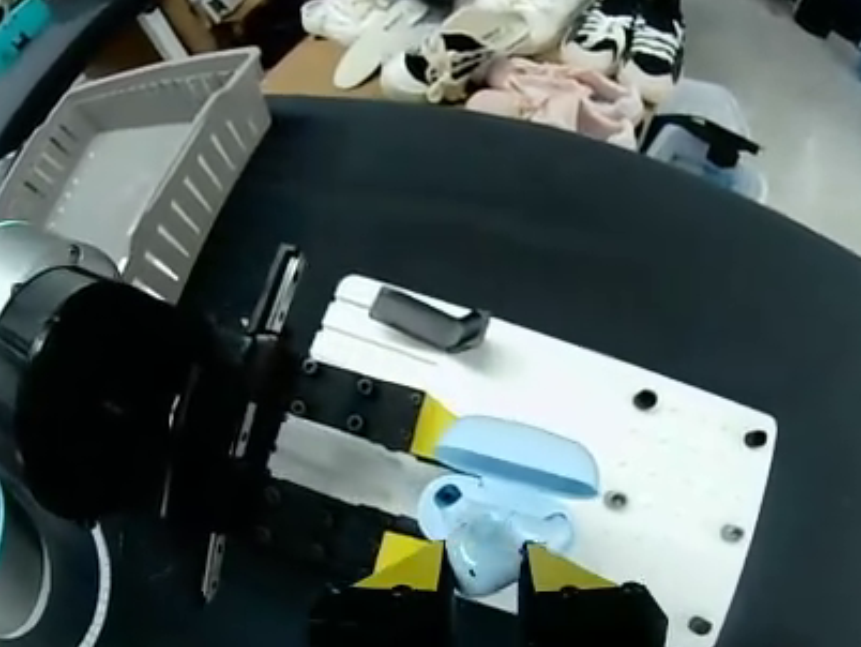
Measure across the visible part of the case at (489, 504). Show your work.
Real span ≈ 4.6 cm
Edges: (431, 483), (575, 537)
Apparent span = √((575 − 431)² + (537 − 483)²) = 154 px
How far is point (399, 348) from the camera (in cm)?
26.6
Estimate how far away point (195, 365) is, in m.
0.129
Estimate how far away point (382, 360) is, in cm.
26.4
